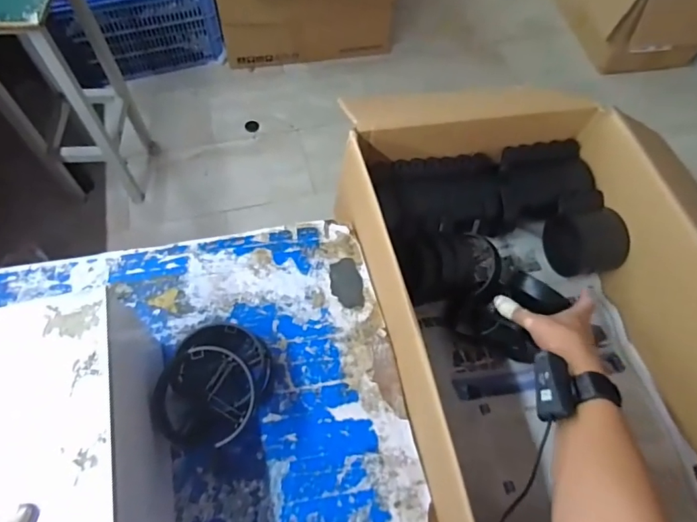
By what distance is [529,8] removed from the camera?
191.4 centimetres

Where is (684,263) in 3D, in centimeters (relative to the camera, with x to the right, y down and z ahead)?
(41.0, 0.3, 57.1)

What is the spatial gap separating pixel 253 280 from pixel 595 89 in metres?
1.955

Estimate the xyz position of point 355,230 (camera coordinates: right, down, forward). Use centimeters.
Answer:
(1.0, -4.3, 65.4)

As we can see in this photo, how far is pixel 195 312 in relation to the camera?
58.2 cm

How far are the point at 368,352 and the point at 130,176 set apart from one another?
4.241 feet

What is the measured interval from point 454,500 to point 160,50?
1854 mm

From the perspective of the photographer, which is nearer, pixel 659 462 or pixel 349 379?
pixel 349 379

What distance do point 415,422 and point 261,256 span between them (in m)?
0.286

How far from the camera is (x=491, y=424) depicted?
635 mm

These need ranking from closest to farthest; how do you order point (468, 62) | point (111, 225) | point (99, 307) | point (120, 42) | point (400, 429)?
point (99, 307) < point (400, 429) < point (111, 225) < point (120, 42) < point (468, 62)

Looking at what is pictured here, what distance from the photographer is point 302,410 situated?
533 millimetres

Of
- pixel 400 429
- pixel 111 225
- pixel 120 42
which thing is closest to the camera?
pixel 400 429

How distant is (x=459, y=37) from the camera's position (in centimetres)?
200.6

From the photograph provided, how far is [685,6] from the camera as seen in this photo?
1683 millimetres

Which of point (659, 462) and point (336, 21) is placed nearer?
point (659, 462)

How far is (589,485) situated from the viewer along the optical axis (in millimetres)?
414

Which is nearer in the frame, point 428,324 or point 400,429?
point 400,429

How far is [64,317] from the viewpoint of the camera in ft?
1.342

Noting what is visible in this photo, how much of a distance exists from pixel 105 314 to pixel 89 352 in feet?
0.114

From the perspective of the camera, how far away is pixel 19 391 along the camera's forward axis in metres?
0.377

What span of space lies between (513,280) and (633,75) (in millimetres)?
1719

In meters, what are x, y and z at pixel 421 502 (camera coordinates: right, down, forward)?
(0.077, 0.254, 0.493)
